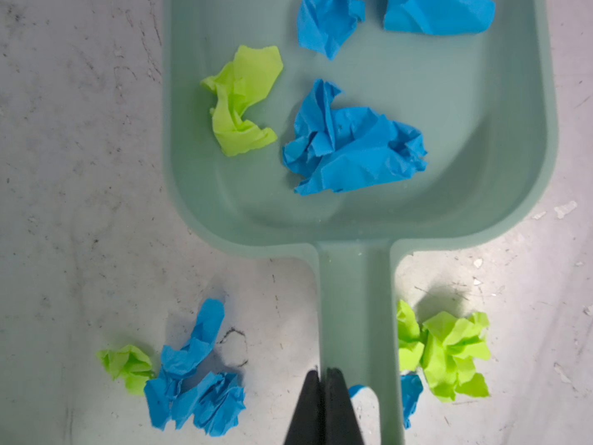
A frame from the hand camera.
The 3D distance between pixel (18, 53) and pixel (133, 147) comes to 7 centimetres.
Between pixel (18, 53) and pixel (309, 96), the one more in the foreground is pixel (309, 96).
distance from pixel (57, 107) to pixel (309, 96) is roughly 13 centimetres
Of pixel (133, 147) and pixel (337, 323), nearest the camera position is pixel (337, 323).
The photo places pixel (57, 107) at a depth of 16 centimetres.
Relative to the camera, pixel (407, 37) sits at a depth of 12 centimetres.
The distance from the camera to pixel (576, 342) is 12 centimetres.
